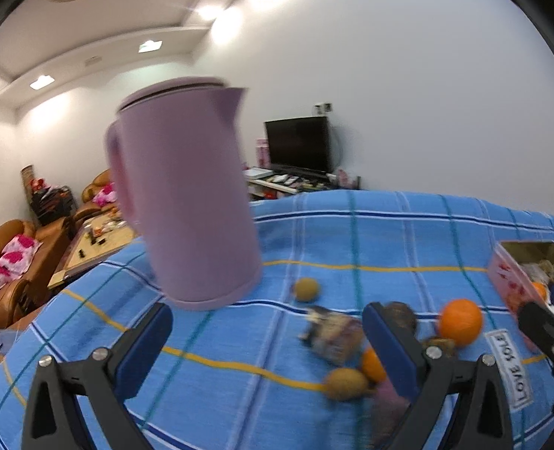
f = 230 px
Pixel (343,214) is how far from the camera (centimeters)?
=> 30.7 cm
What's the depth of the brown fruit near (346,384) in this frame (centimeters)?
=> 12.0 cm
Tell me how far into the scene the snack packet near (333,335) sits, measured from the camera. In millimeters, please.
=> 146 mm
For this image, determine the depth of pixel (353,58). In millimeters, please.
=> 1237 mm
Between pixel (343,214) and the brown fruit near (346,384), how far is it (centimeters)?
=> 22.6 cm
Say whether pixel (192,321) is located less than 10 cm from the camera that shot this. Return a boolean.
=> False
